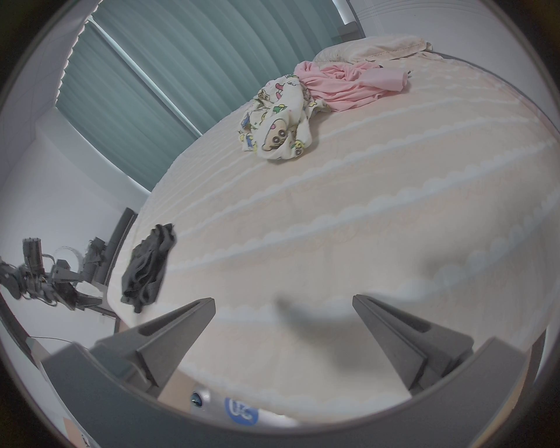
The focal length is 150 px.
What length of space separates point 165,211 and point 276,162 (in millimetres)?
471

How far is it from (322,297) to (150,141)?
2.431 metres

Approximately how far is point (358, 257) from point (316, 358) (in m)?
0.084

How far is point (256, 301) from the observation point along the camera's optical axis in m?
0.135

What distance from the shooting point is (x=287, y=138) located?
7.87 inches

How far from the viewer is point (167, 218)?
41.1cm

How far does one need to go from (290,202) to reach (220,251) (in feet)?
0.383

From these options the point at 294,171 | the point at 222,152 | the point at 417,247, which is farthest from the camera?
the point at 222,152

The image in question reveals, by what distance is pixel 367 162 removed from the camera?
15.0 centimetres

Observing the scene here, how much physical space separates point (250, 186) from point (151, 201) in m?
1.001

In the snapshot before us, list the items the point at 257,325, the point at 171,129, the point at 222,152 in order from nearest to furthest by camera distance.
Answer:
1. the point at 257,325
2. the point at 222,152
3. the point at 171,129

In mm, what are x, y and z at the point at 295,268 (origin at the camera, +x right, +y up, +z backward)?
(14, -40, -133)

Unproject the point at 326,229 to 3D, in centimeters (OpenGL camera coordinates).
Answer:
(4.3, -0.5, -13.7)

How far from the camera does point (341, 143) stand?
0.613 feet

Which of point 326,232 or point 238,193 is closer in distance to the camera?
point 326,232

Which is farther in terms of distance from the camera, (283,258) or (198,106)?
(198,106)

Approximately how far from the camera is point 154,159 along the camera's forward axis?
5.427ft

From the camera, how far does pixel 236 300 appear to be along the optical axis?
0.479 ft

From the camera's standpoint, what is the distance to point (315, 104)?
221 mm

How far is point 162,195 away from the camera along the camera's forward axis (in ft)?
2.159

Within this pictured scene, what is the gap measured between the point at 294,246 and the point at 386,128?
20.3 centimetres

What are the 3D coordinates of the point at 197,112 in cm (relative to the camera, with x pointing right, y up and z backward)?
(-86.9, 117.9, -125.4)

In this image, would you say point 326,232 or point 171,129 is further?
point 171,129
